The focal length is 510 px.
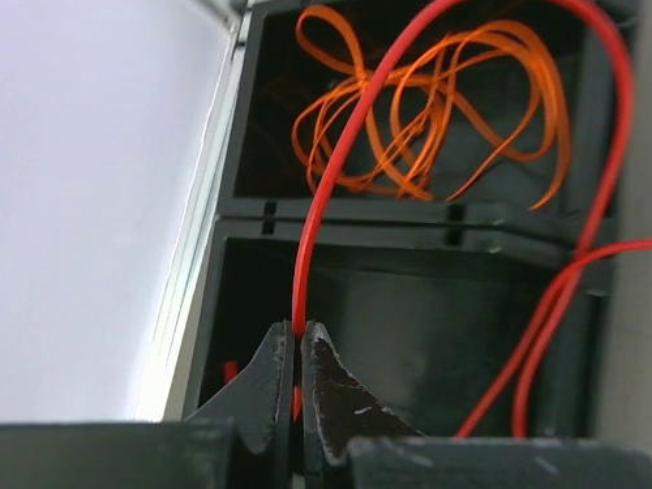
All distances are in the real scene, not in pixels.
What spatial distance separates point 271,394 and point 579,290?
6.51 inches

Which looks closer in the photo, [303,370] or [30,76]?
[303,370]

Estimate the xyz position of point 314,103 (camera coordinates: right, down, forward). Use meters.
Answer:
(-0.007, -0.088, 0.323)

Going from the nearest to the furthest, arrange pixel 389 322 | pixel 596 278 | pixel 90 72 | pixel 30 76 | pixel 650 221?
pixel 596 278, pixel 650 221, pixel 389 322, pixel 30 76, pixel 90 72

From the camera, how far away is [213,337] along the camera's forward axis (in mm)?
251

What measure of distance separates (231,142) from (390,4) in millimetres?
106

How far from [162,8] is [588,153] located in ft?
1.071

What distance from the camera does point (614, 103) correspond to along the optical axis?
0.742 feet

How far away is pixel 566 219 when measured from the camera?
210 millimetres

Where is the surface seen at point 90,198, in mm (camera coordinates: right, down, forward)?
(-174, -34, 367)

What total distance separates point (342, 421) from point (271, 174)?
231mm

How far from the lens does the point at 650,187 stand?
0.245m

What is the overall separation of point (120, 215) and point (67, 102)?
0.091m

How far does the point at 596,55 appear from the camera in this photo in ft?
0.749

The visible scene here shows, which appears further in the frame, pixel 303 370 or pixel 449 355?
pixel 449 355

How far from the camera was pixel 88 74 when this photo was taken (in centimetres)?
35.0

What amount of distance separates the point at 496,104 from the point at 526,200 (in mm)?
58

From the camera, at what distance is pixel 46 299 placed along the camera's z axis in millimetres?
348

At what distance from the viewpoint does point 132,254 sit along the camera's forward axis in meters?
0.404

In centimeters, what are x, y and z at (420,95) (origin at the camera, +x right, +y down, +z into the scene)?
(5.5, -8.8, 30.9)

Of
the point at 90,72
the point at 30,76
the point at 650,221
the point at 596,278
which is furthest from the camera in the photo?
the point at 90,72

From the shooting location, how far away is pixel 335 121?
1.073 feet

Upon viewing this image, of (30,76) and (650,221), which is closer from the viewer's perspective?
(650,221)
